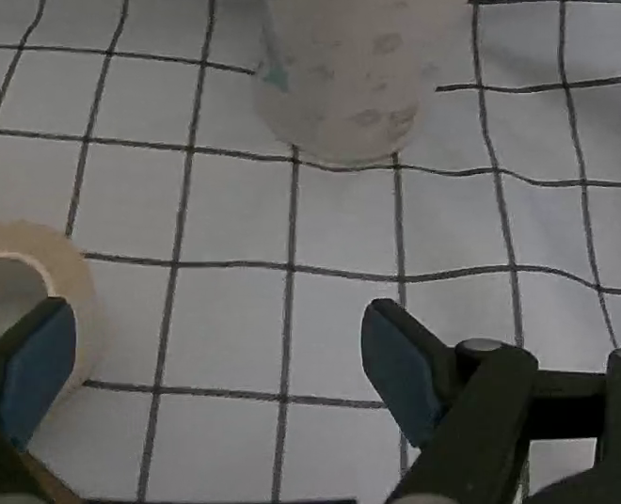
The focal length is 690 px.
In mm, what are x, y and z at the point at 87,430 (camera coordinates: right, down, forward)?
(-56, 48, 173)

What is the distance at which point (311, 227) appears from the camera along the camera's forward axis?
208 millimetres

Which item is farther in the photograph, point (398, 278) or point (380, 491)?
point (398, 278)

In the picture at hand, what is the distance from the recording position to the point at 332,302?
19.9cm

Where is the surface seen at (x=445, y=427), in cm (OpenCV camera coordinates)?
(1.5, 1.9, 7.5)

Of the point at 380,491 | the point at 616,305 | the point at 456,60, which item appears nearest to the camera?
the point at 380,491

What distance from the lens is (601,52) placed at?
8.71 inches

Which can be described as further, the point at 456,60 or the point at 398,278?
the point at 456,60

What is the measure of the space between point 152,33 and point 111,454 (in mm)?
144

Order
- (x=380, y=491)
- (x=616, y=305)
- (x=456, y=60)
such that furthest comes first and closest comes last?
(x=456, y=60) > (x=616, y=305) > (x=380, y=491)

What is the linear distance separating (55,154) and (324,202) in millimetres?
85

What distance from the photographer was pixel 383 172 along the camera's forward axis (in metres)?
0.218

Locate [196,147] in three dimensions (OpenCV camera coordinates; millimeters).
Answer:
(-36, -33, 217)

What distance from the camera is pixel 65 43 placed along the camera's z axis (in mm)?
229

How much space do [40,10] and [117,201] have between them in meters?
0.086

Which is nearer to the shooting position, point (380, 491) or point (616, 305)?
point (380, 491)

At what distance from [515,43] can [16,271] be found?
177mm

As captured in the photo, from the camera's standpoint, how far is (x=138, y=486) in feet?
0.549

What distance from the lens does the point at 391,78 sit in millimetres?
184

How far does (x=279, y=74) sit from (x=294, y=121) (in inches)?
0.71

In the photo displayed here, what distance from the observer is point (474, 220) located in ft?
0.697

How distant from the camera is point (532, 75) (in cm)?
23.1

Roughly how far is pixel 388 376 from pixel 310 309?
3.38 inches
